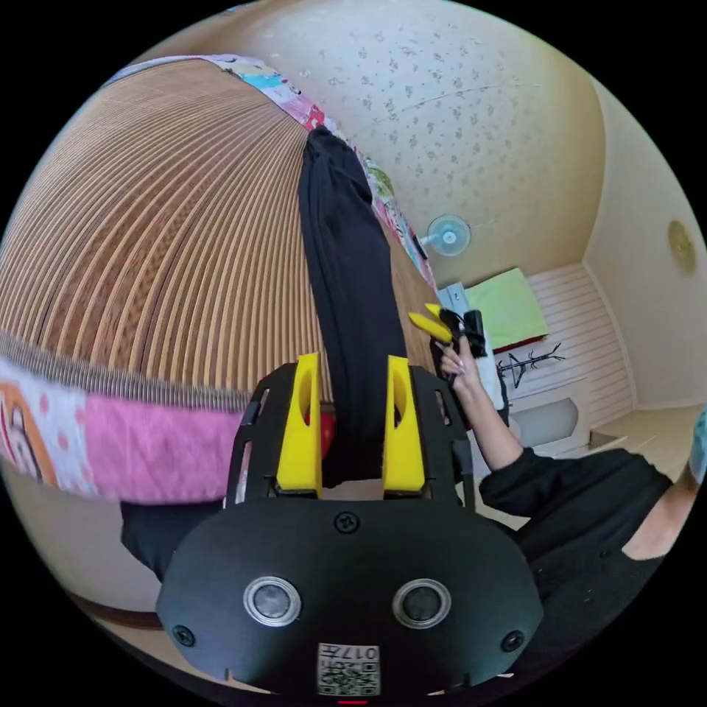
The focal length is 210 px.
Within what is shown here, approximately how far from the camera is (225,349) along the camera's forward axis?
0.106 meters

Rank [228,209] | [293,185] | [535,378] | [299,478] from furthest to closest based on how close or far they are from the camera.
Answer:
[535,378] → [293,185] → [228,209] → [299,478]

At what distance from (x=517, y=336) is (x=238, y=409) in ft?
7.002

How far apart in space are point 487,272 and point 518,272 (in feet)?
1.101

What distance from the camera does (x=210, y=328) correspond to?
101mm

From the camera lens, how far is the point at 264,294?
0.461ft

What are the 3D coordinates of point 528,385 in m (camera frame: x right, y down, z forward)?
(1.614, 0.233, 1.566)

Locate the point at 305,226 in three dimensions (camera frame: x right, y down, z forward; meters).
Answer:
(-0.060, -0.155, 0.207)

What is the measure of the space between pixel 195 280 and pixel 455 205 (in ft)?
5.266

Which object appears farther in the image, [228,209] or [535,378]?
[535,378]

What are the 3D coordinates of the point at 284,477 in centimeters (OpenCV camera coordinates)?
(-2.5, 3.9, 6.2)

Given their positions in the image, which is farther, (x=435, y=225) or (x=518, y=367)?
(x=518, y=367)

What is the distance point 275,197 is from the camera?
0.179 metres

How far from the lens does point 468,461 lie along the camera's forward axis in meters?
0.067

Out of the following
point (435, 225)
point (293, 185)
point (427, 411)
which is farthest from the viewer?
point (435, 225)

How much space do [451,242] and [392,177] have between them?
54.3cm

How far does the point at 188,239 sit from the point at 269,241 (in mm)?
76

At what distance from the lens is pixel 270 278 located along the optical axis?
0.151m

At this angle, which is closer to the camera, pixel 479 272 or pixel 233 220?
pixel 233 220

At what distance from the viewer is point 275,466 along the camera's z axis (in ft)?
0.211

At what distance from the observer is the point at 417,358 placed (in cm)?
45.2

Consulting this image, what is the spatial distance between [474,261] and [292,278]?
2017 millimetres

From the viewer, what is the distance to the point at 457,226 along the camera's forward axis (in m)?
1.053
